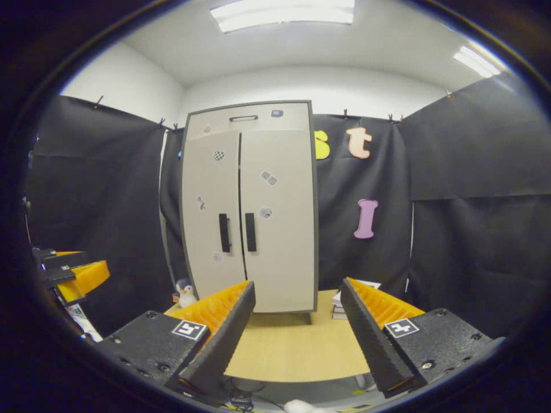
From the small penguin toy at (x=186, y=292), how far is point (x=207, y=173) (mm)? Around 596 millimetres, point to point.
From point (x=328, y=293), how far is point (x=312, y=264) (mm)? Around 540 millimetres, point to point.
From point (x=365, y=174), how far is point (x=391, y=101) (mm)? Around 1055 millimetres, point to point.
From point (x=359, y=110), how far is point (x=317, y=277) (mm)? Around 1491 millimetres, point to point.
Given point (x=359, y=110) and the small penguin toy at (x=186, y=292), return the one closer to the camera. Pretty sure it's the small penguin toy at (x=186, y=292).
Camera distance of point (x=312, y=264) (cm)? Its depth is about 62.2 centimetres.
